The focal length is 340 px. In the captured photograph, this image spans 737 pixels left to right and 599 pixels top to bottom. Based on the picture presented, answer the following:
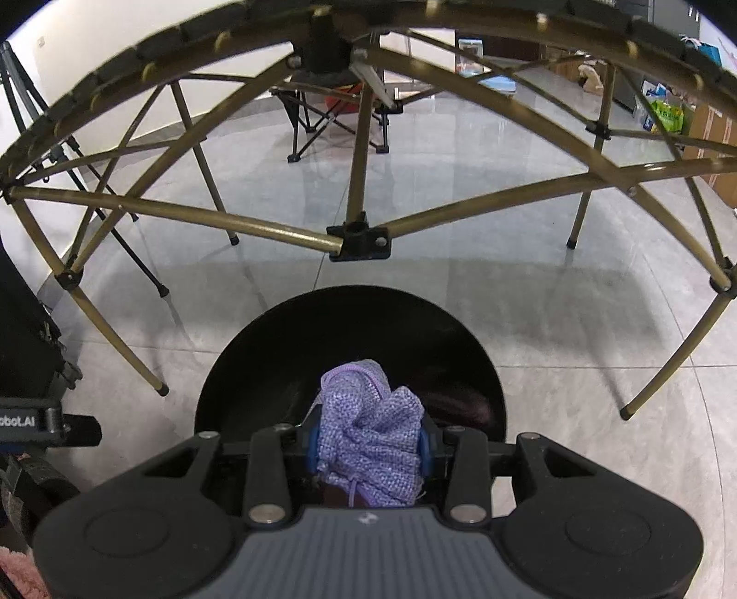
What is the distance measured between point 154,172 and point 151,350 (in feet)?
1.740

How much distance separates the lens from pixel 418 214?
24.3 centimetres

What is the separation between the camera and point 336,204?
852 mm

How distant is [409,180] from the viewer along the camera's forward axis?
2.961ft

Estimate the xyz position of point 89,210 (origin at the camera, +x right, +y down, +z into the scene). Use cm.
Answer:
(-40.3, -17.6, 34.5)

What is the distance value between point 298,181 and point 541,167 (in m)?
0.787

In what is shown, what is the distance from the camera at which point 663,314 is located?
549mm

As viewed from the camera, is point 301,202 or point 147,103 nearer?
point 147,103

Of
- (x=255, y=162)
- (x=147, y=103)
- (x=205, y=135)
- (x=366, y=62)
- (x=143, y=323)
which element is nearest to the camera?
(x=366, y=62)

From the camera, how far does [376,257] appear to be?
0.855 ft

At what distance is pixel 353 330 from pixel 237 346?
10.5 centimetres

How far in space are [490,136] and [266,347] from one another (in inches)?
48.97

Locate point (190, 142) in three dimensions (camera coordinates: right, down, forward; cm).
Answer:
(-12.9, -13.7, 19.4)

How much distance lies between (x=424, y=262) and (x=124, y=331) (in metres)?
0.713

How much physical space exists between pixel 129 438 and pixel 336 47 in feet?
2.171

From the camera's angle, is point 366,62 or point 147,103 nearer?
point 366,62

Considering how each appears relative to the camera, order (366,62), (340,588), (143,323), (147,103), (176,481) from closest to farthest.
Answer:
(340,588), (176,481), (366,62), (147,103), (143,323)

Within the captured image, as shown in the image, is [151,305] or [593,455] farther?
[151,305]

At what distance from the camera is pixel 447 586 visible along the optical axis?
0.128 ft

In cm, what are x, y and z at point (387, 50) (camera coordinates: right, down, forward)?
(0.9, -14.9, 13.5)

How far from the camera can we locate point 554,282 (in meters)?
0.624

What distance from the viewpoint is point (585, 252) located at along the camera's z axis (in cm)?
67.2

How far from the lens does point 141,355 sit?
61.5cm
